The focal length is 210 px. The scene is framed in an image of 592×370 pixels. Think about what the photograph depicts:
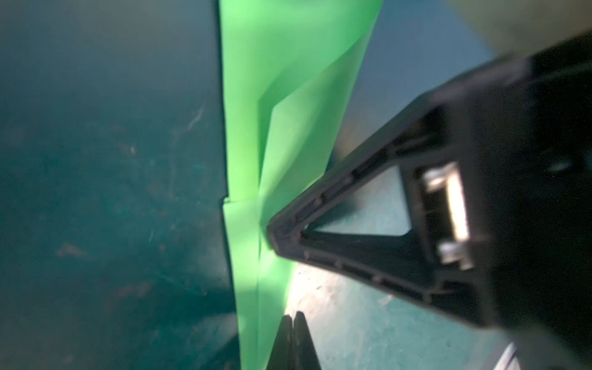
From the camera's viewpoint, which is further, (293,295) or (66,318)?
(293,295)

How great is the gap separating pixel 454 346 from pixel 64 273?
25.0cm

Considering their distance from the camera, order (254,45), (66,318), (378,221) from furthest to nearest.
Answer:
(378,221) > (254,45) > (66,318)

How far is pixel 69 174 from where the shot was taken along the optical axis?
0.072 metres

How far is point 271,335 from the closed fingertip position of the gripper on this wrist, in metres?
0.016

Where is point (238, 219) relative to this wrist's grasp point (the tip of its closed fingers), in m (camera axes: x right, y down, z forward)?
(-0.024, -0.041, 0.001)

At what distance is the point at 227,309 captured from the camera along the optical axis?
0.093 m

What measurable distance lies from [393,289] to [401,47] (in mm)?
159

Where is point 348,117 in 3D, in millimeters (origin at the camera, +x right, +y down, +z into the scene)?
(35, -46, 127)

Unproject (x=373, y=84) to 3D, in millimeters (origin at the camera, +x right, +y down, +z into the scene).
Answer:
(54, -70, 137)

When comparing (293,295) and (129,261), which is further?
(293,295)

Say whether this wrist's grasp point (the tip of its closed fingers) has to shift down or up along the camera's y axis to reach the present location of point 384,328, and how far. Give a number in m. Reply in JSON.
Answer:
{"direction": "down", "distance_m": 0.029}

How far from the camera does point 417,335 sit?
148mm

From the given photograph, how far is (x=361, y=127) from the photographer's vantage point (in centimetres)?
13.1

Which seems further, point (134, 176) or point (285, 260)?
point (285, 260)

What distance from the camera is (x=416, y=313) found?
149mm

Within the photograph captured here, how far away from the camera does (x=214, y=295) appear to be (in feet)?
0.298

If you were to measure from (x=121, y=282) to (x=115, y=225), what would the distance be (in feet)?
0.065

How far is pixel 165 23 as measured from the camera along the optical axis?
8.6 cm

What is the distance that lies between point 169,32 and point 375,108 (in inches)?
4.66

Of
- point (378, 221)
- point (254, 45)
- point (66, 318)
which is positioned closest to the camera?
point (66, 318)

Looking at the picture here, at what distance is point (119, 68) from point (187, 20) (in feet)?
0.113

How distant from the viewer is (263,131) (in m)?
0.101

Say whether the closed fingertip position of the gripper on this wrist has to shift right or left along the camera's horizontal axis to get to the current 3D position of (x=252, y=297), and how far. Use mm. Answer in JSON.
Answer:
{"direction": "left", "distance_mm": 18}

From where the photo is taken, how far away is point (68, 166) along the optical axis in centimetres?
7.2

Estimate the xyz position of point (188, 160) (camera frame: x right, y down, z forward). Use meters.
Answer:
(-0.044, -0.015, 0.088)
